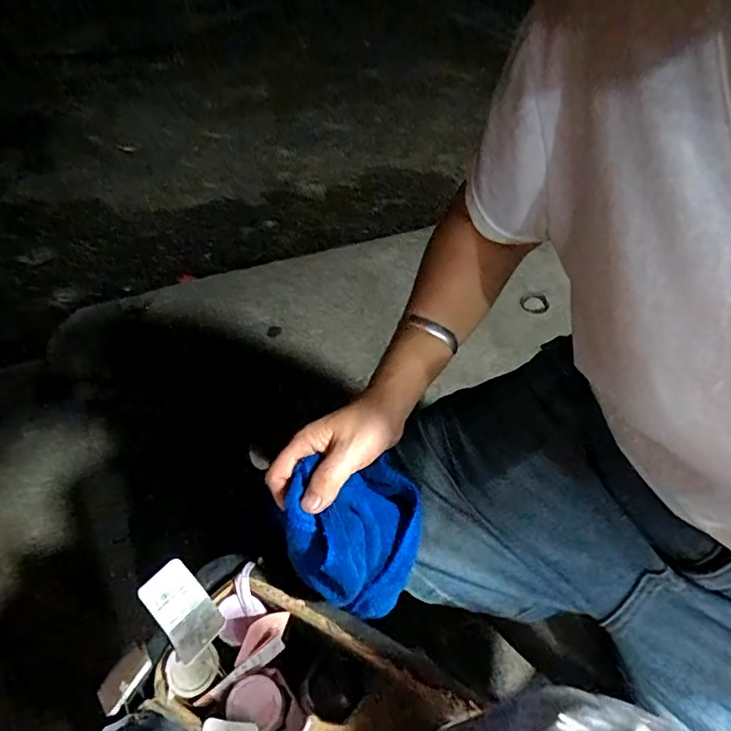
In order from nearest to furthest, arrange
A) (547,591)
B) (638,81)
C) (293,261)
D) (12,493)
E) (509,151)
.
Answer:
(638,81), (509,151), (547,591), (12,493), (293,261)

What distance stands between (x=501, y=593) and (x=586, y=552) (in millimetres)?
91

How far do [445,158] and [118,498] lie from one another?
1.722m

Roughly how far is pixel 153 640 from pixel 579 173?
17.49 inches

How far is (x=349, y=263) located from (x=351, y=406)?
1.151 meters

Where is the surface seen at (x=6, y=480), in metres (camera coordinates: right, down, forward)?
(-0.750, 0.240, 1.078)

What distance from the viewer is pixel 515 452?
44.8cm

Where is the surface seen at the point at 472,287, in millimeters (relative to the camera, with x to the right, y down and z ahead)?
(91, -67, 440)

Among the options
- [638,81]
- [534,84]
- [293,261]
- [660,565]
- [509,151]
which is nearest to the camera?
[638,81]

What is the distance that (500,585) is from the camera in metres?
0.454

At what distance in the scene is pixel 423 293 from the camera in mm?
447

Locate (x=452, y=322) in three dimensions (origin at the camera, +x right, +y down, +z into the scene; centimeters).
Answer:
(7.5, -3.7, 44.2)

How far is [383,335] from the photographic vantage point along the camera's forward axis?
4.631 ft

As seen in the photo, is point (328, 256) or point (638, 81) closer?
point (638, 81)

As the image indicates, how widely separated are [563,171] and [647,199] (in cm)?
6.2

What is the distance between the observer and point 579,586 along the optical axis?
0.420 metres

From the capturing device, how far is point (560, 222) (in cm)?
31.9

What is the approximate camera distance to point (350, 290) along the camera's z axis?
145.7 centimetres

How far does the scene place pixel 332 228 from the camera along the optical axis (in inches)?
71.93

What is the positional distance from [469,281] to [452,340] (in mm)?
52

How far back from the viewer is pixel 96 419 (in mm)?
1201

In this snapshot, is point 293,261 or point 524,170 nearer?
point 524,170
